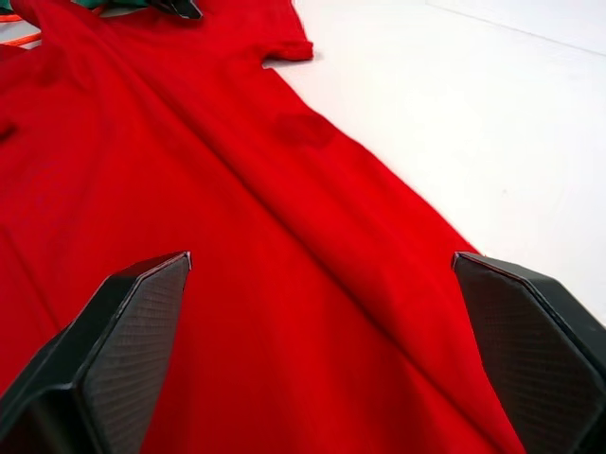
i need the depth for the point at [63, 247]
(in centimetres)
17.5 cm.
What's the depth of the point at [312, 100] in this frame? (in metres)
0.239 m.
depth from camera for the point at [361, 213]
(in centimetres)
17.2 cm, roughly.
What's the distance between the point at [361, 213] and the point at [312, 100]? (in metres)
approx 0.102 m
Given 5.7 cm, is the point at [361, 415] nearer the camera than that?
No.
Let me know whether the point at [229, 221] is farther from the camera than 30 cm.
No.
